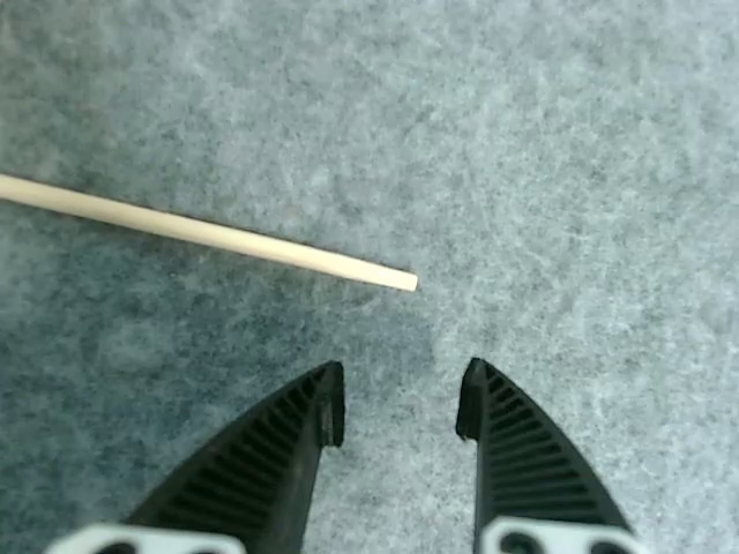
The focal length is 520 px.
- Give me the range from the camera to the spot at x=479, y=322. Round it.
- 6 inches
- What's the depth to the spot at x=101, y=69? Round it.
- 5 inches
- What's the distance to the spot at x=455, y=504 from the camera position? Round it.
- 5 inches
